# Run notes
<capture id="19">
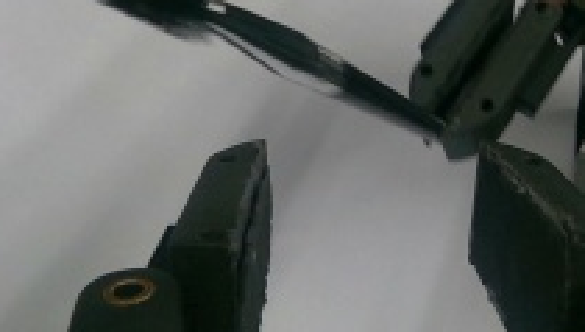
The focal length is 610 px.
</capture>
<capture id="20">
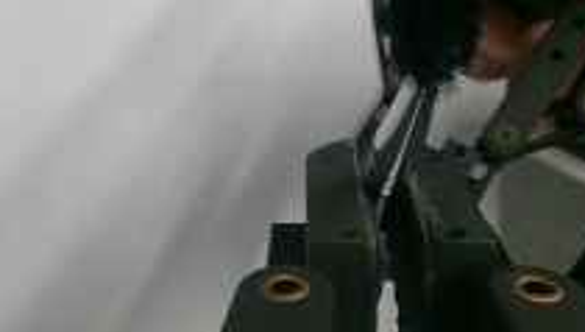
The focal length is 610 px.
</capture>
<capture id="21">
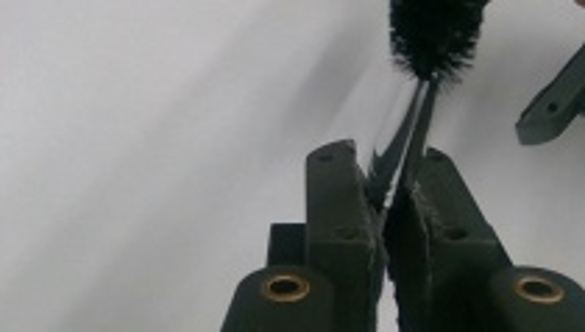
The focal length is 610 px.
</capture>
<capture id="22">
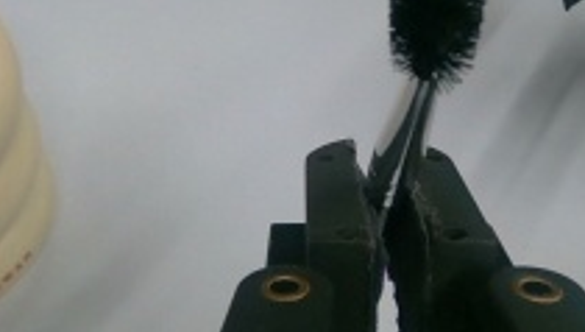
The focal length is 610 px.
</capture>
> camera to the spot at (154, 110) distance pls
294 mm.
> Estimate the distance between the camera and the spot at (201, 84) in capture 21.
288 mm.
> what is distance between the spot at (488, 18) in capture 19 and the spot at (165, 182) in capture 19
149 mm.
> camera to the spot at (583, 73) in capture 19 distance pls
397 mm.
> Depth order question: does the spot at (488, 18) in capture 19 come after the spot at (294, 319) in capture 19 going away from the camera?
Nope.
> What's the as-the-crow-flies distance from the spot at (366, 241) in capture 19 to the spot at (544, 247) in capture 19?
181 mm.
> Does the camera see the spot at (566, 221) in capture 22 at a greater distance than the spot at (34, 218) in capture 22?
Yep.
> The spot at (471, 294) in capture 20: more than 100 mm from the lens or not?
Nope.
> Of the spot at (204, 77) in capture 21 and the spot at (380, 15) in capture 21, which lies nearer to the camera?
The spot at (204, 77) in capture 21.
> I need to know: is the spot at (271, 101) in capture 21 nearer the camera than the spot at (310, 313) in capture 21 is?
Nope.
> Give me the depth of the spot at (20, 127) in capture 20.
249 mm.
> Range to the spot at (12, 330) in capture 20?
202 mm.
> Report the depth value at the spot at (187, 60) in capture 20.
301 mm.
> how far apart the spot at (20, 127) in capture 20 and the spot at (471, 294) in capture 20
220 mm.
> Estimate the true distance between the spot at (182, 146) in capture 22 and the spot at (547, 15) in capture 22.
256 mm.
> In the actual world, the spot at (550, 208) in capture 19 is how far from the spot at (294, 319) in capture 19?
161 mm.
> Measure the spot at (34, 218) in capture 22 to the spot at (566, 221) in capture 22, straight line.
245 mm.
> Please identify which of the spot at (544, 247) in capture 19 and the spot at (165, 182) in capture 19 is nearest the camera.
The spot at (544, 247) in capture 19.
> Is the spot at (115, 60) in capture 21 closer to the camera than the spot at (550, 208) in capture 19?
Nope.
